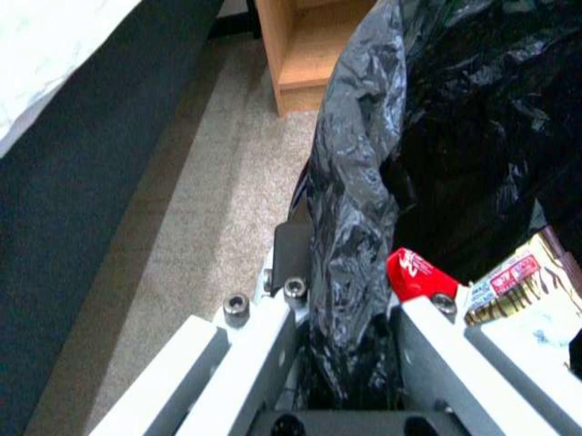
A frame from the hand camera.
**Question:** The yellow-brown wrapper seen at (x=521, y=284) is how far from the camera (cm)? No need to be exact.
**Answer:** 21 cm.

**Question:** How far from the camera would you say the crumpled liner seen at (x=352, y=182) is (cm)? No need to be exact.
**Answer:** 9 cm.

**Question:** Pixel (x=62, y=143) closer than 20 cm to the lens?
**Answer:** No.

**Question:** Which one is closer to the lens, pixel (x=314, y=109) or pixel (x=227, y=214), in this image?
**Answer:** Pixel (x=227, y=214).

